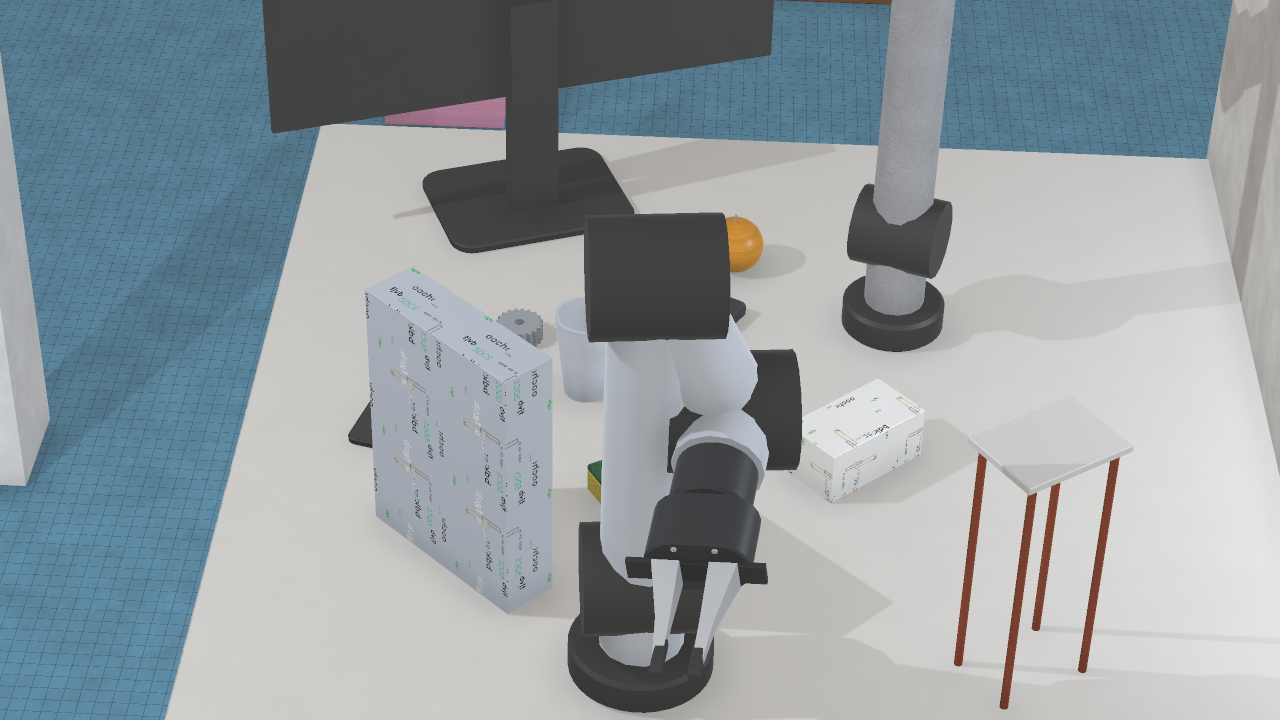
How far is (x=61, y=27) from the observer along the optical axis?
206.08 inches

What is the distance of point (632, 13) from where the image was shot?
311.6 centimetres

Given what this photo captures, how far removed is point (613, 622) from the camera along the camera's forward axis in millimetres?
2491

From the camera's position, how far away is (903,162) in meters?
2.88

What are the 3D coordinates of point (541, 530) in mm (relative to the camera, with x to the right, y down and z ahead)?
(-94, 162, 2622)

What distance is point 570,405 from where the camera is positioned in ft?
9.56

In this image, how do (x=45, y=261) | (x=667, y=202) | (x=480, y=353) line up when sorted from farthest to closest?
(x=45, y=261), (x=667, y=202), (x=480, y=353)

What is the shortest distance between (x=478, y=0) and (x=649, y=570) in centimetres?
98.1

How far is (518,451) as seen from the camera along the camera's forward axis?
254.1cm

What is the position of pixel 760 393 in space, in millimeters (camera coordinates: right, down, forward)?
(102, 28, 2340)

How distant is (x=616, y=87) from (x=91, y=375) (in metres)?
1.23

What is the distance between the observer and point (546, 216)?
318.4 centimetres

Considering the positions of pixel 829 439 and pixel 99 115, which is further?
pixel 99 115

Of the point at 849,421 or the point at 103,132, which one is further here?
the point at 103,132

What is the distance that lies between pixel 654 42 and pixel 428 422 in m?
0.72

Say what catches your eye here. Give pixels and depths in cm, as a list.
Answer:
- gear (523,324): 299.3 cm
- box (461,437): 257.5 cm

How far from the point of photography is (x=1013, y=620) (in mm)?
2489

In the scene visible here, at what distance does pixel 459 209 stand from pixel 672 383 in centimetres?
93.8
